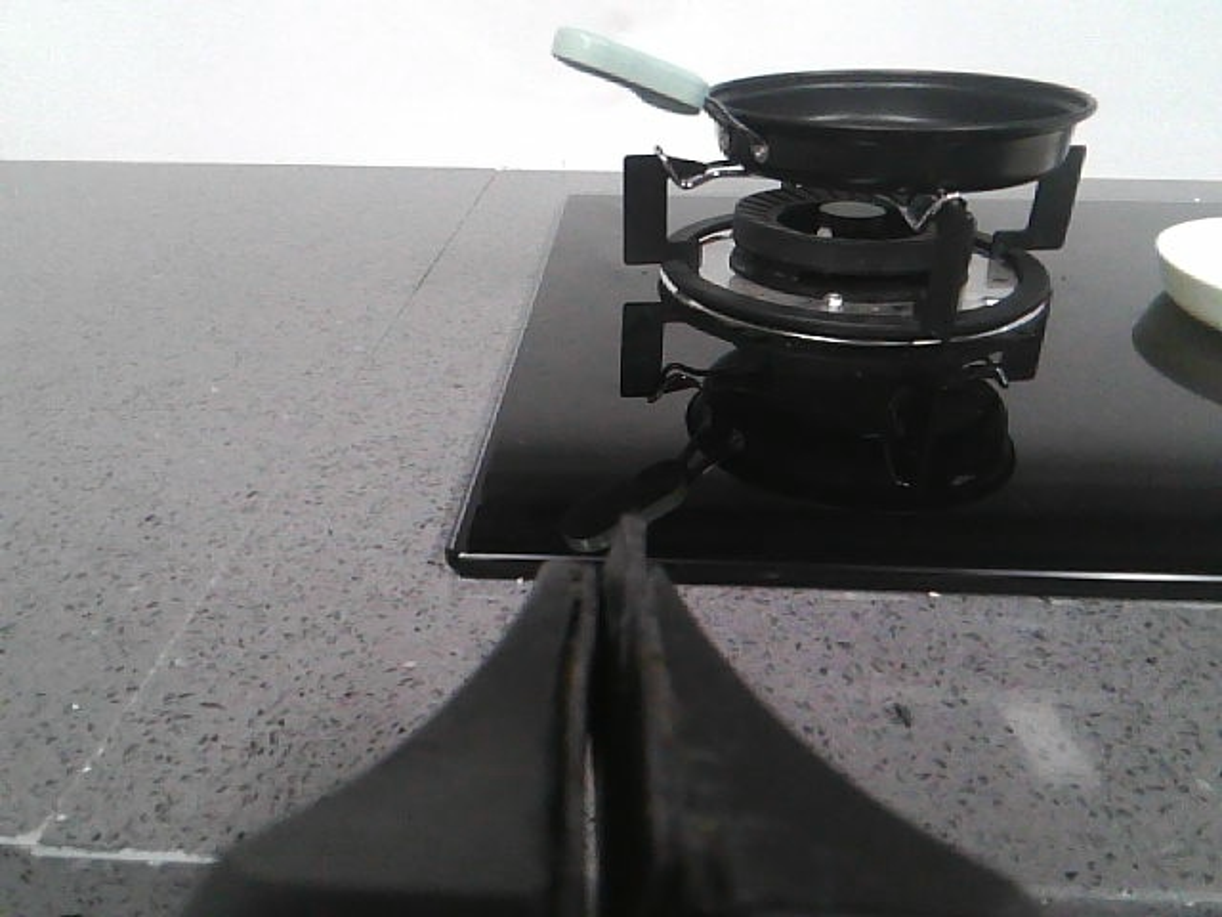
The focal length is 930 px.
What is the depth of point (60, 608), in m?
0.238
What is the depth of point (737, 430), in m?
0.318
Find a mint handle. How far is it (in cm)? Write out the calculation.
Location: (631, 65)
Edges: (554, 41), (703, 101)
Apparent span = sqrt((703 - 554)^2 + (101 - 41)^2) = 161 px
Physical span ≈ 6.2 cm
Distance from the camera = focal length * physical span / apparent span = 930 * 6.2 / 161 = 35.8 cm
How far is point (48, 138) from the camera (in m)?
0.705
